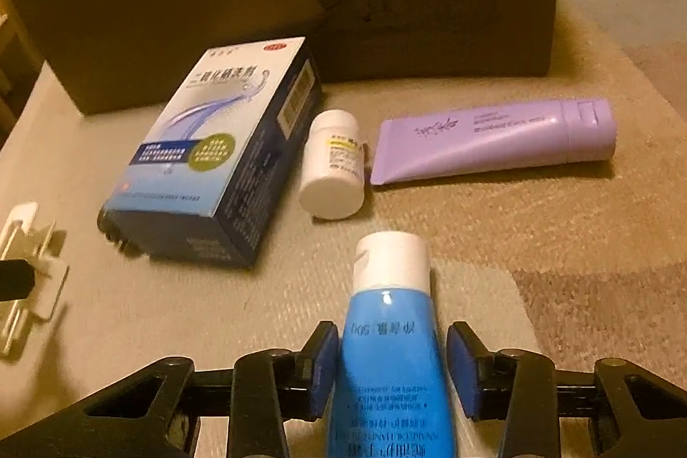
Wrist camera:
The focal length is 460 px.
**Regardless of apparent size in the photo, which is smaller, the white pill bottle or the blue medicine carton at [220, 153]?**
the white pill bottle

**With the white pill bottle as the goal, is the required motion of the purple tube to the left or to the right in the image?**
left

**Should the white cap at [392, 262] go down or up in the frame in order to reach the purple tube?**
up

